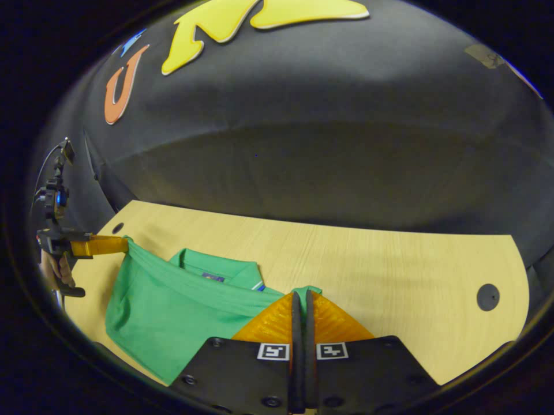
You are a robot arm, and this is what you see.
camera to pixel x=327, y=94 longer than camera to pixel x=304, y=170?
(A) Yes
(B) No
B
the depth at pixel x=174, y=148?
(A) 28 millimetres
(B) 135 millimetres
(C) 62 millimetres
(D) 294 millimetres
D
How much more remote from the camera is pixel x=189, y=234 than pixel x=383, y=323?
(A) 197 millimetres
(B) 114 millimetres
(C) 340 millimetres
A
